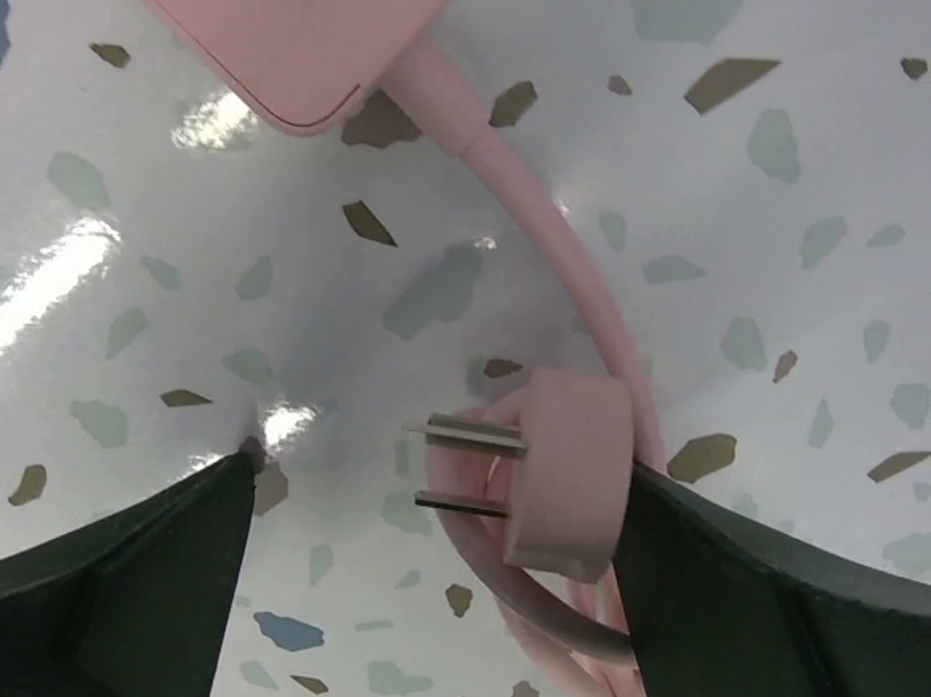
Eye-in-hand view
**Between the claim that the pink plug near (x=555, y=473) is further left than the pink socket strip near (x=306, y=58) and the claim that the pink socket strip near (x=306, y=58) is further left than the pink plug near (x=555, y=473), which is mistaken, the first claim or the second claim?**
the first claim

**Does moving the pink socket strip near (x=306, y=58) to the image centre require decreasing its x-coordinate?**
no

